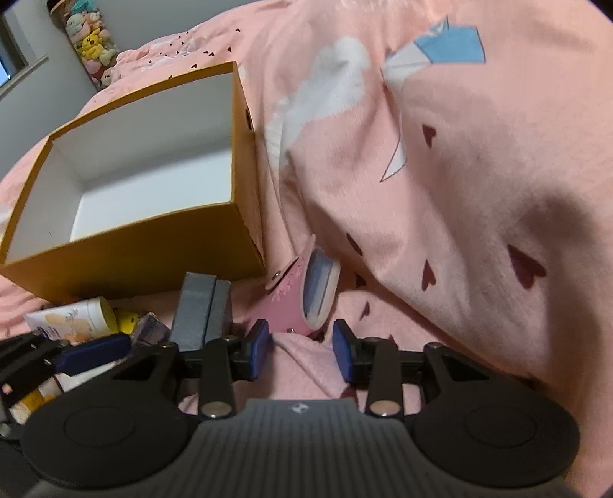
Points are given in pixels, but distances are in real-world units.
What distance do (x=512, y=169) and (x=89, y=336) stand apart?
0.307 m

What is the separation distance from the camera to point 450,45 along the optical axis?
10.6 cm

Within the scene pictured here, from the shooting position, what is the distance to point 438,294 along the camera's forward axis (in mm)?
114

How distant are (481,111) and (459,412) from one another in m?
0.102

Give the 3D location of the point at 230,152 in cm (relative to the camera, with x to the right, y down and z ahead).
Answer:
(-9.2, -12.7, 32.5)

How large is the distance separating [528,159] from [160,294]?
279mm

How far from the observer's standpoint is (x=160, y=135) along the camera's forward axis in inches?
11.98

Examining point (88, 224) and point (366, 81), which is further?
point (88, 224)

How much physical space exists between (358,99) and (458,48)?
68 millimetres

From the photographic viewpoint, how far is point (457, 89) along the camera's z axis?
95 millimetres

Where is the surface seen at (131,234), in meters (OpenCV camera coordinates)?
(-0.112, -0.014, 0.160)

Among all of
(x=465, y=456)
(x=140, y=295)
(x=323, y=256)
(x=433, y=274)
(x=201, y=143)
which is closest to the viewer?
(x=465, y=456)

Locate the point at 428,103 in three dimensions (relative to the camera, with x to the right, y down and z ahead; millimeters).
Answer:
(57, -71, 110)

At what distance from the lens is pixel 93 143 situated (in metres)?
0.274

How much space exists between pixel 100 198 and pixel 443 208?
1.326ft

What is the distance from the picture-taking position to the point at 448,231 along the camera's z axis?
0.358ft

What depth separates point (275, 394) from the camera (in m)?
0.122

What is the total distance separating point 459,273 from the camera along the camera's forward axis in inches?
4.02

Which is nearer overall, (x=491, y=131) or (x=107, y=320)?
(x=491, y=131)

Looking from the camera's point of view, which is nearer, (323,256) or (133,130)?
(323,256)

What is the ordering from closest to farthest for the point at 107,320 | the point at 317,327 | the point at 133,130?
the point at 317,327
the point at 107,320
the point at 133,130

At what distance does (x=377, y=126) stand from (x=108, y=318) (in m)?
0.266

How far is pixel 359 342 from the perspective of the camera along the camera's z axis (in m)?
0.098
